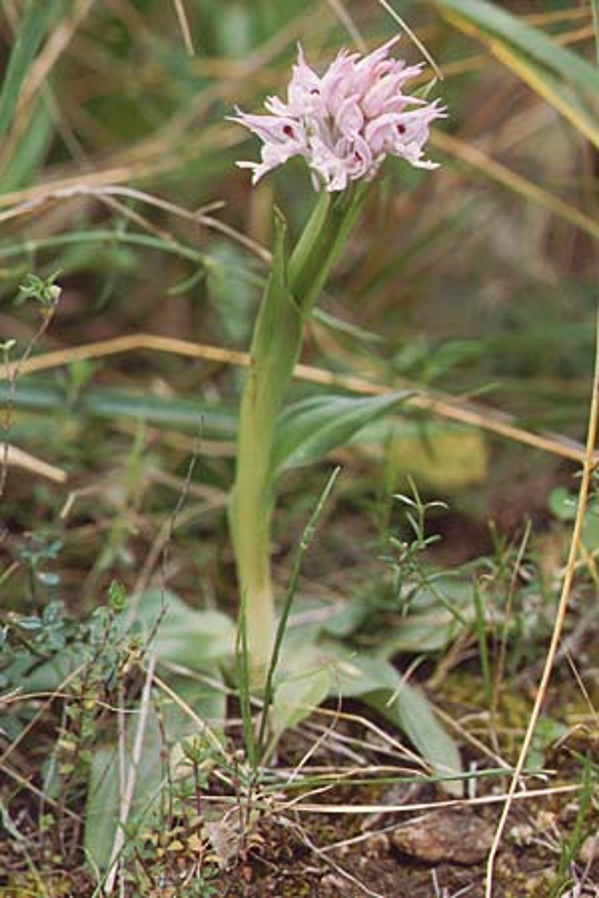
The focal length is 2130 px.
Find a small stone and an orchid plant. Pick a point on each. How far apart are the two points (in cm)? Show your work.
Small stone: pixel (446, 837), depth ≈ 45.4 cm
Orchid plant: pixel (338, 170), depth ≈ 42.8 cm
Offset in the image plane ≈ 14.1 cm
Depth offset = 45.4 - 42.8 = 2.6 cm
Straight-line distance = √(offset in the image plane² + depth offset²) = √(14.1² + 2.6²) = 14.3 cm
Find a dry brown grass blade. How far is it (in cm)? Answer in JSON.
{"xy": [422, 805], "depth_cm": 44.4}
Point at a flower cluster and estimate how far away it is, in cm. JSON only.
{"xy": [344, 120], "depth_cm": 42.7}
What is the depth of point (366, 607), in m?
0.524
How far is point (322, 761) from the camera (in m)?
0.479
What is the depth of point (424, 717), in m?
0.482
